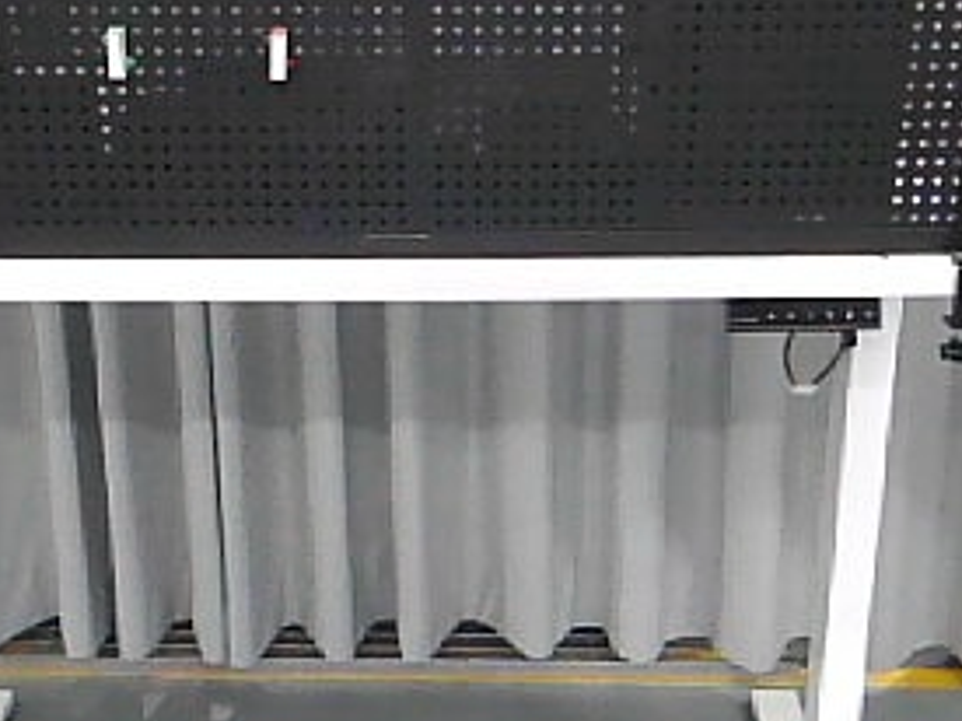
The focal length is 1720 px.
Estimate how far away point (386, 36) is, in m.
1.346
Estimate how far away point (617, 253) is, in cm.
143.7
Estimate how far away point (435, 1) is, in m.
1.341
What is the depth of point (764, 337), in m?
2.180
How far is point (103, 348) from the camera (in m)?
2.215
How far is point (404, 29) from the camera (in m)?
1.344
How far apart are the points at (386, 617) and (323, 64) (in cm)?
115.1
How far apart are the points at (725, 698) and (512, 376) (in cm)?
55.2
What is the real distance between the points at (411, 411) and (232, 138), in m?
0.867
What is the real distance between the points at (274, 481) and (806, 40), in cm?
117.6
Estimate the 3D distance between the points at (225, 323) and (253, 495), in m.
0.257
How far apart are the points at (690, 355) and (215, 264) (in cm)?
94.9
